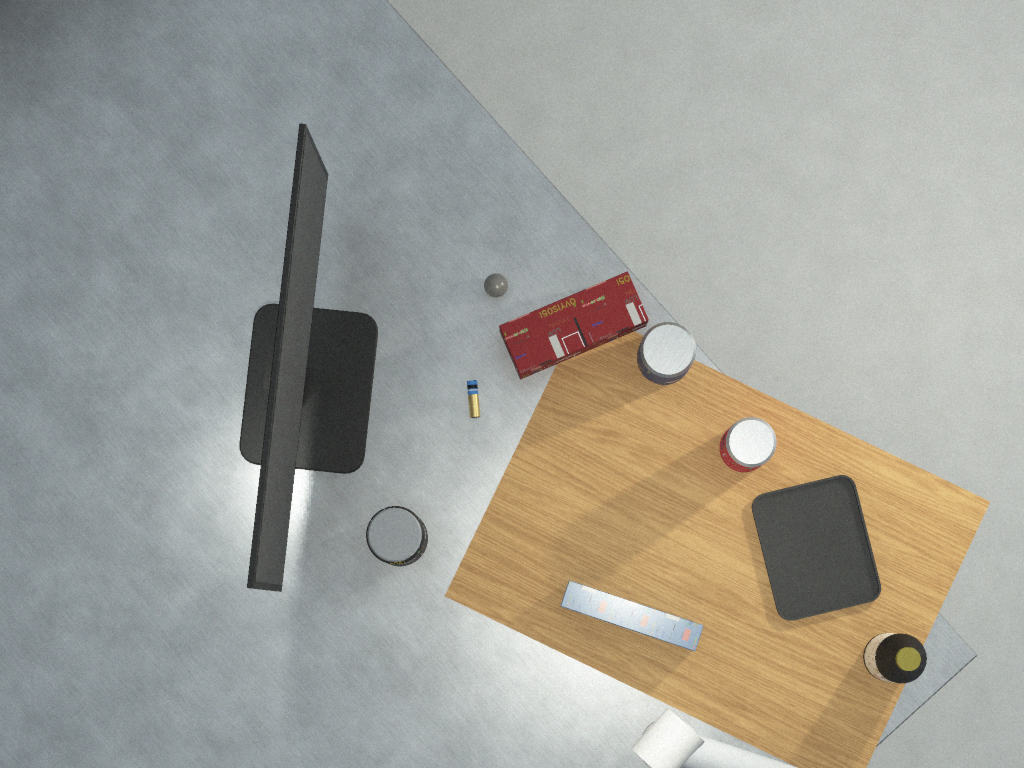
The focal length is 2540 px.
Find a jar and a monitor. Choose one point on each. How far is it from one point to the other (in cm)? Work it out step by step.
Jar: pixel (397, 536), depth ≈ 327.5 cm
Monitor: pixel (302, 378), depth ≈ 329.1 cm
Difference in the image plane ≈ 23.9 cm
Depth difference = 329.1 - 327.5 = 1.6 cm
Straight-line distance = sqrt(difference in the image plane^2 + depth difference^2) = sqrt(23.9^2 + 1.6^2) = 24.0 cm
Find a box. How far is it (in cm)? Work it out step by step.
Position in the image: (573, 325)
Opposite edges: (509, 352), (638, 298)
Span in the image = sqrt((638 - 509)^2 + (352 - 298)^2) = 140 px
True span ≈ 18.6 cm
Distance = focal length * true span / span in the image = 2540 * 18.6 / 140 = 337.5 cm
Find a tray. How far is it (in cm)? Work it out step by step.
Position in the image: (816, 547)
Opposite edges: (800, 484), (831, 610)
Span in the image = sqrt((831 - 800)^2 + (610 - 484)^2) = 130 px
True span ≈ 17.4 cm
Distance = focal length * true span / span in the image = 2540 * 17.4 / 130 = 340.0 cm
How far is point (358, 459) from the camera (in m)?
3.43
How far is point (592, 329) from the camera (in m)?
3.37
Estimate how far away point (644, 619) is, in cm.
336.9
